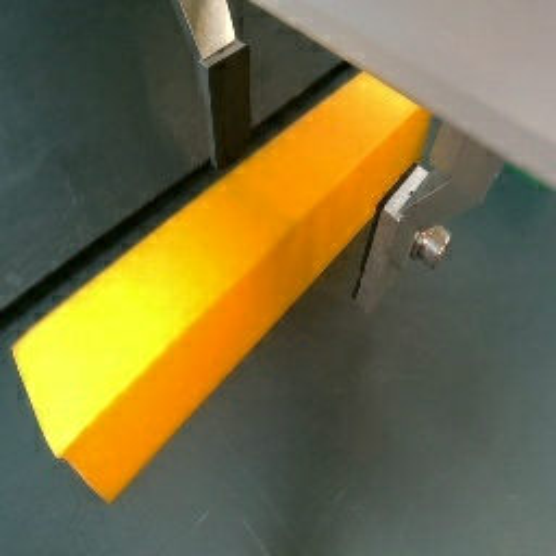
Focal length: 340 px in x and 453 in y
Question: What distance is the surface at [294, 298] from the camera at? (in meters) Answer in JSON.
Answer: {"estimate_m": 0.15}

Question: What distance is the surface at [541, 478] from the camera at? (in meters) Answer in JSON.
Answer: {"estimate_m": 0.11}

Question: What distance is the surface at [444, 92] from the camera at? (in meters) Answer in JSON.
Answer: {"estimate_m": 0.06}

Question: What distance is the surface at [305, 474] from the camera at? (in meters) Answer in JSON.
Answer: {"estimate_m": 0.12}

Question: What distance is the surface at [161, 413] from the camera at? (in meters) Answer in JSON.
Answer: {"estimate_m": 0.12}

Question: What distance is the surface at [224, 342] from the camera at? (in meters) Answer in JSON.
Answer: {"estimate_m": 0.13}

Question: What distance is there between the surface at [161, 413] and the surface at [305, 474]? (in meters) Answer in JSON.
Answer: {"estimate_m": 0.05}

